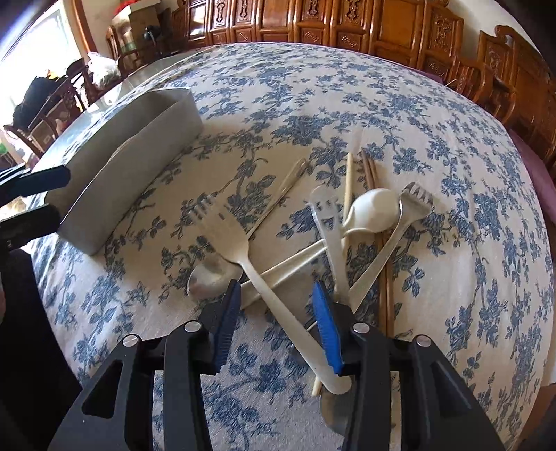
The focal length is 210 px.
Question: does the camera sit more than 8.5 cm from pixel (264, 185)
Yes or no?
Answer: yes

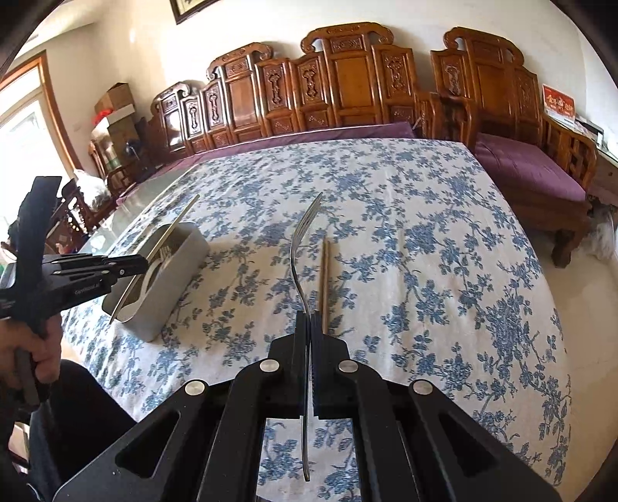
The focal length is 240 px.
Question: does the camera sit more than 20 cm from pixel (361, 234)
Yes or no?
Answer: yes

